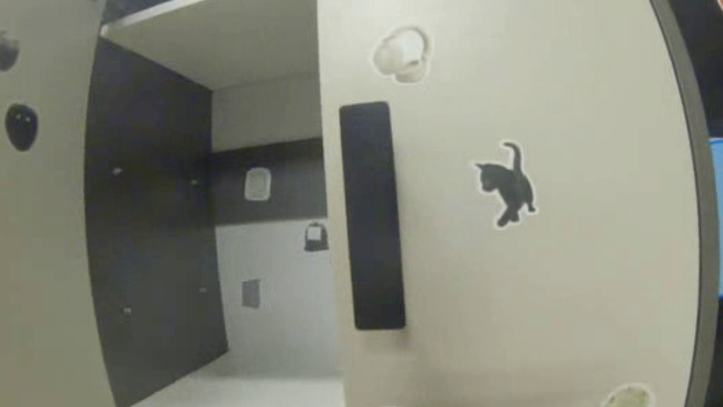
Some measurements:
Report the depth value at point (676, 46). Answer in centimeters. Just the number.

23

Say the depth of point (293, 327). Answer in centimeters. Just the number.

65

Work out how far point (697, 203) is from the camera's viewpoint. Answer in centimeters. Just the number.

23

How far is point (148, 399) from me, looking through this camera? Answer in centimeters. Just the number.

39

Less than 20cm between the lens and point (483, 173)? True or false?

False

